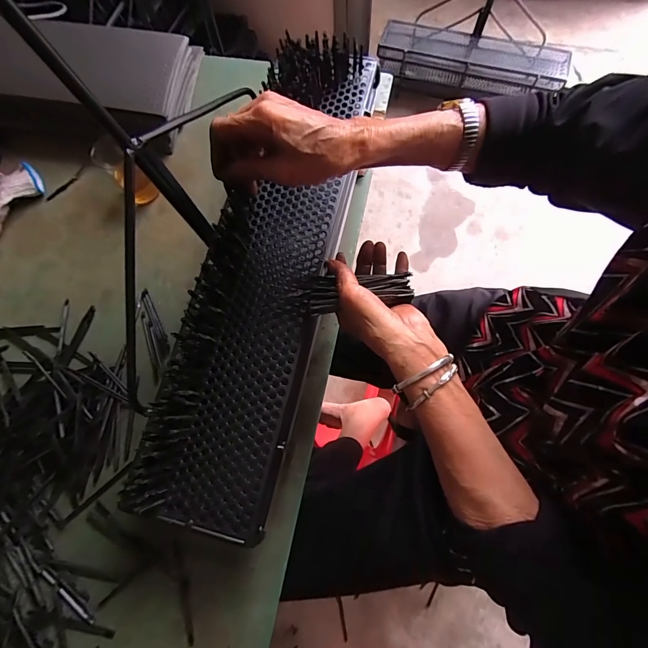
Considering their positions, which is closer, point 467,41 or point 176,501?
point 176,501

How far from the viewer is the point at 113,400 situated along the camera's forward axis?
1.495 feet

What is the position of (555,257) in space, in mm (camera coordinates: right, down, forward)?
(704, -202, 1030)

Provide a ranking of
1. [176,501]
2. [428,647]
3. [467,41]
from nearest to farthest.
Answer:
[176,501], [428,647], [467,41]

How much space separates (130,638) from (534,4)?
6.944ft

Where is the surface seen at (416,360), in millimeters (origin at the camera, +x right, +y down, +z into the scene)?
(78, 30, 285)

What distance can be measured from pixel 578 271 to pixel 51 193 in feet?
4.205

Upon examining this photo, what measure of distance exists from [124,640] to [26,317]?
44.6 cm

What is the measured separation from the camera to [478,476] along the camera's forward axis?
271 mm

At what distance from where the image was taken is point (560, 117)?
0.304 m

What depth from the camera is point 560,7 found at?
4.381 feet

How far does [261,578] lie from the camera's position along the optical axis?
0.405 m

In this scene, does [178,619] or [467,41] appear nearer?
[178,619]

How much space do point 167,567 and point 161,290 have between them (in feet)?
1.182

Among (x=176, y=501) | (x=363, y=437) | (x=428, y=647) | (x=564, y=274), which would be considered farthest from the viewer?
(x=564, y=274)

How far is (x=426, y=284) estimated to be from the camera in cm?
111.8

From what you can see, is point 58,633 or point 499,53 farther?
point 499,53

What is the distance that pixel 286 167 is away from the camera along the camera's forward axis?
29.2 centimetres

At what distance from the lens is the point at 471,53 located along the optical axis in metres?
1.141

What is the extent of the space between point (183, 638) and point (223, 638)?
0.152 feet

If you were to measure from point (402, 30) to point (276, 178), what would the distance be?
129.7cm

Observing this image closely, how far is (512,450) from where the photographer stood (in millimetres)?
345

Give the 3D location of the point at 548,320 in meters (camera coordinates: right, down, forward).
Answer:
(0.246, -0.004, 0.372)
